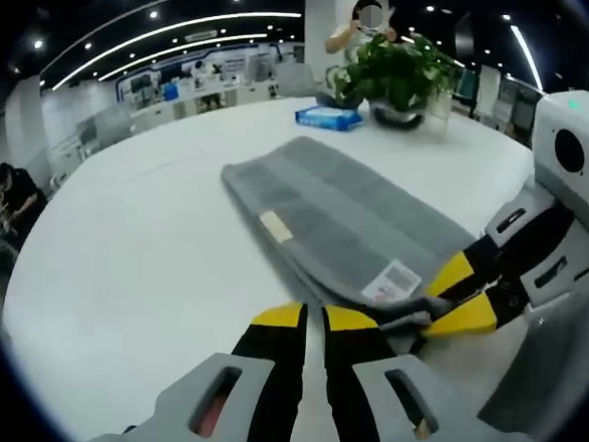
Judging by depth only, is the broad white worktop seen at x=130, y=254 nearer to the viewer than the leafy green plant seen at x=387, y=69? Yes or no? yes
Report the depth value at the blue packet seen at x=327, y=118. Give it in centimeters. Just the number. 49.6
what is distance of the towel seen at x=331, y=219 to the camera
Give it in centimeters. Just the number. 21.0
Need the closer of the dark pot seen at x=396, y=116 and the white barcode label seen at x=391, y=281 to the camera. white barcode label
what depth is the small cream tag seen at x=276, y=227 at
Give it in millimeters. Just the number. 208
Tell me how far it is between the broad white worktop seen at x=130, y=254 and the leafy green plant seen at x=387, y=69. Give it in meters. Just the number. 0.658
